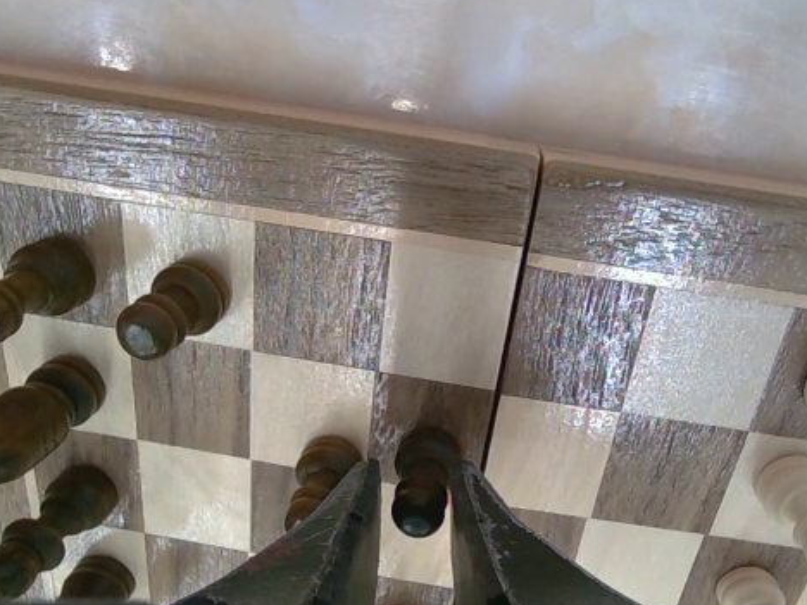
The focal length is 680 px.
Looking at this image, if the gripper moves 13mm forward, will the fingertips stop short of the chessboard seen at (611, 324)? yep
Is the chessboard seen at (611, 324) to be moved right or left in the image to line up with the gripper, which stays still? left
